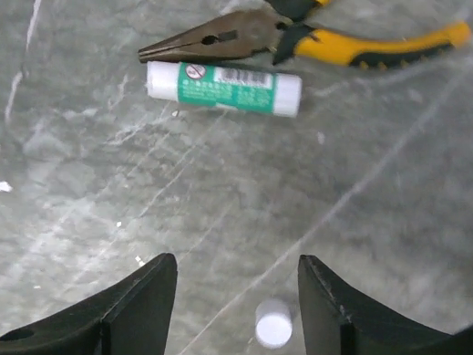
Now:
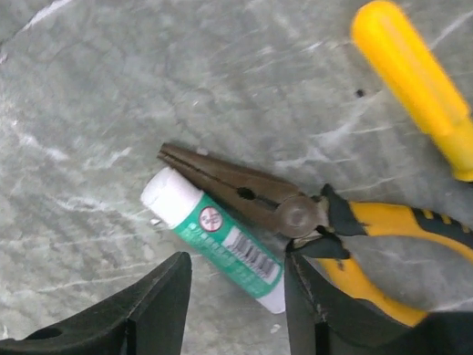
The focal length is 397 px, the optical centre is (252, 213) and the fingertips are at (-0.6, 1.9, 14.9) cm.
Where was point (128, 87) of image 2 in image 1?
[99, 36]
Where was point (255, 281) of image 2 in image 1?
[258, 93]
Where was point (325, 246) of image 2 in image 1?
[294, 34]
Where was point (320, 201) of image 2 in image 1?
[263, 6]
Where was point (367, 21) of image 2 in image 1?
out of view
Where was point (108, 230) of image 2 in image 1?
[151, 141]
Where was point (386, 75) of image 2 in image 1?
out of view
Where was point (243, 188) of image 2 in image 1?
[205, 38]
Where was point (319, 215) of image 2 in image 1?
[270, 16]
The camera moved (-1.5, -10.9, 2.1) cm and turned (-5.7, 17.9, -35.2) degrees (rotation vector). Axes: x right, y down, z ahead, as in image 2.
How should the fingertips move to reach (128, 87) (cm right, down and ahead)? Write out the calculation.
Same point in image 1: (99, 36)
Lens distortion: small
Without the rotation = (99, 36) rotated by (5.7, -17.9, 35.2) degrees = (109, -152)
Shift in y = -152 - 87 = -239 px
Pixels from centre = -152 - 213 = -365 px
Depth = (focal length * move down - pixels from centre * move ahead) / shift = (397 * (-10.9) - (-365) * 2.1) / (-239) = (-4327.3 - (-766.5)) / (-239) = -3560.8 / (-239) = 14.9 cm
Right of the camera = (x - centre x) * depth / focal length = (128 - 252) * 14.9 / 397 = -4.7 cm
Down from the camera = (y - centre y) * depth / focal length = (87 - 213) * 14.9 / 397 = -4.7 cm
From the fingertips = (right, down, depth) - fingertips = (-4.7, -4.7, 14.9) - (-0.6, 1.9, 14.9) = (-4.1, -6.6, 0.0) cm
Between the fingers? no
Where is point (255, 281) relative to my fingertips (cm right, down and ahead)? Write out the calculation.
Same point in image 1: (258, 93)
Lens distortion: small
Without the rotation = (258, 93) rotated by (5.7, -17.9, 35.2) degrees = (222, 37)
Shift in y = 37 - 281 = -244 px
Pixels from centre = 37 - 213 = -176 px
Depth = (focal length * move down - pixels from centre * move ahead) / shift = (397 * (-10.9) - (-176) * 2.1) / (-244) = (-4327.3 - (-369.6)) / (-244) = -3957.7 / (-244) = 16.2 cm
Right of the camera = (x - centre x) * depth / focal length = (255 - 252) * 16.2 / 397 = 0.1 cm
Down from the camera = (y - centre y) * depth / focal length = (281 - 213) * 16.2 / 397 = 2.8 cm
From the fingertips = (right, down, depth) - fingertips = (0.1, 2.8, 16.2) - (-0.6, 1.9, 14.9) = (0.7, 0.9, 1.3) cm
Between the fingers? maybe
